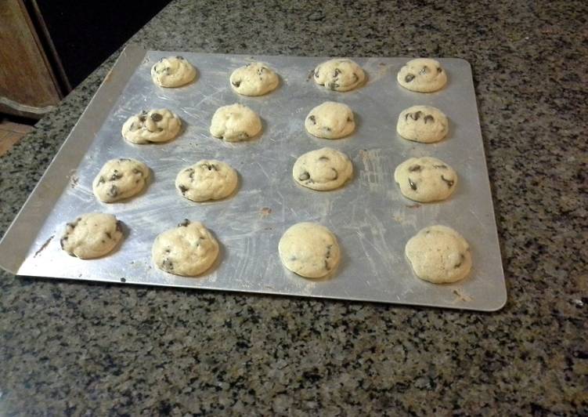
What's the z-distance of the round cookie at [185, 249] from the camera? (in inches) About 25.2 in.
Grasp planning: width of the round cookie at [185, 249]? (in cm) About 5.8 cm.
